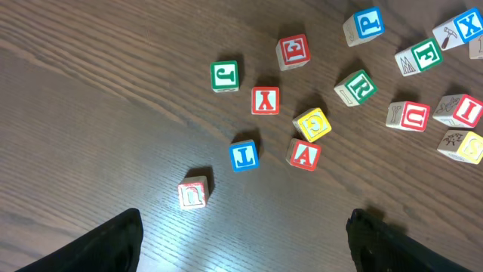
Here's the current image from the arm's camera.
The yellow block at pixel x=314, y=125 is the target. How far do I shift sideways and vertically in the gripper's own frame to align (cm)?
It's 8.1cm right and 3.9cm down in the gripper's frame.
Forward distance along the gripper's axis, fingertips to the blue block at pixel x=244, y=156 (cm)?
17.0cm.
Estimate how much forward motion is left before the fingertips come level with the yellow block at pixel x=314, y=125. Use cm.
Approx. 18.5cm.
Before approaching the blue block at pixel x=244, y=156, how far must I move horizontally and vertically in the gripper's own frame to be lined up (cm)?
In the end effector's frame, pointing the fingers straight at the blue block at pixel x=244, y=156 calls for a shift of 0.1cm right and 7.1cm down.
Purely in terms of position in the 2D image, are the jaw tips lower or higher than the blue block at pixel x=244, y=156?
In the 2D image, the jaw tips appear lower than the blue block at pixel x=244, y=156.
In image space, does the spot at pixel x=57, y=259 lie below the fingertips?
Yes.
